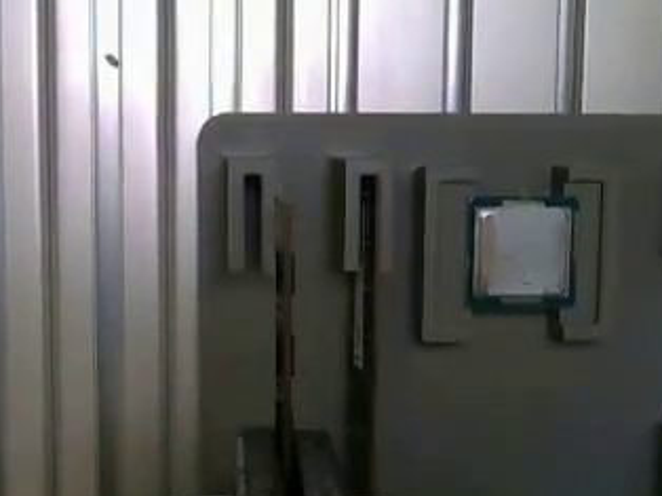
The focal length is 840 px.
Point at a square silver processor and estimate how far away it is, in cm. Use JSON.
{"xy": [521, 237], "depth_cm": 26.8}
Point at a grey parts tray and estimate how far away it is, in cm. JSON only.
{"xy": [511, 408], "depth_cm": 28.4}
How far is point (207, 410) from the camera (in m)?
0.28
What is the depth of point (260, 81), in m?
0.28
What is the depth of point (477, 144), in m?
0.28
